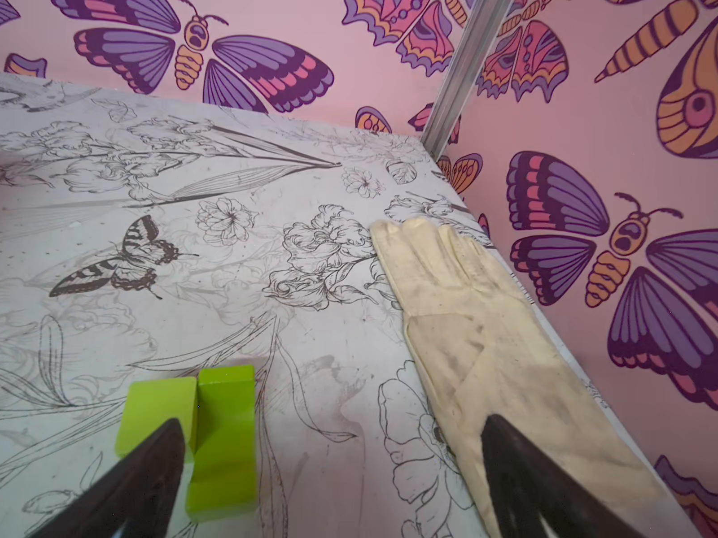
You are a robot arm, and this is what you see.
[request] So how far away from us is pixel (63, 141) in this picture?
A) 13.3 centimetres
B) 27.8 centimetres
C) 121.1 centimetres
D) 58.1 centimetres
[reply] B) 27.8 centimetres
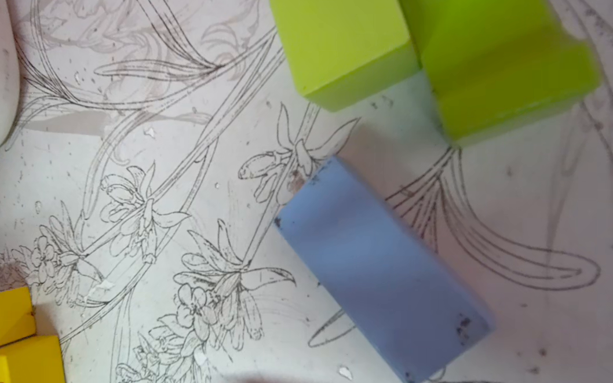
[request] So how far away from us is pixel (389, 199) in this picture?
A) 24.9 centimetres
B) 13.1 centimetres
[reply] B) 13.1 centimetres
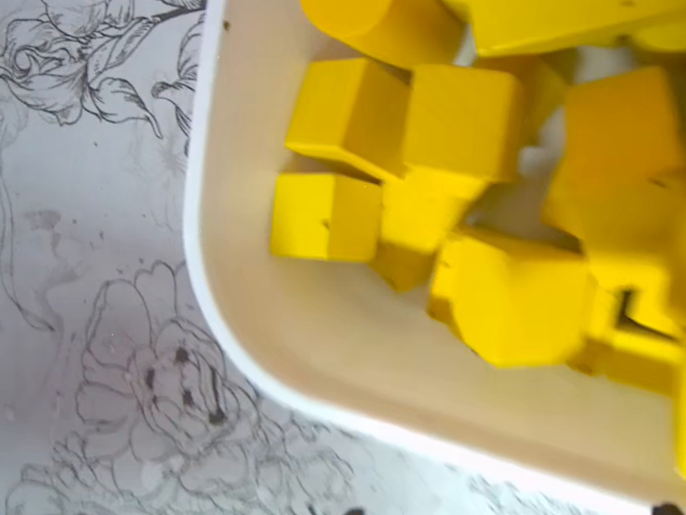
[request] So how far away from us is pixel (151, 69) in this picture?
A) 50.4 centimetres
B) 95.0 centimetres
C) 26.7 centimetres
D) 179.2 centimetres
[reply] C) 26.7 centimetres
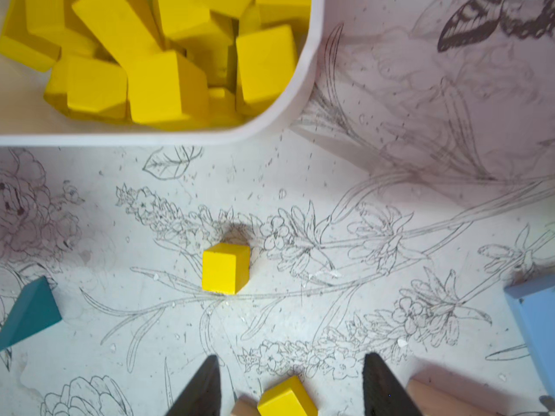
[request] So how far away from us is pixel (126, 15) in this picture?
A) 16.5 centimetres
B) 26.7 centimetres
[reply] A) 16.5 centimetres
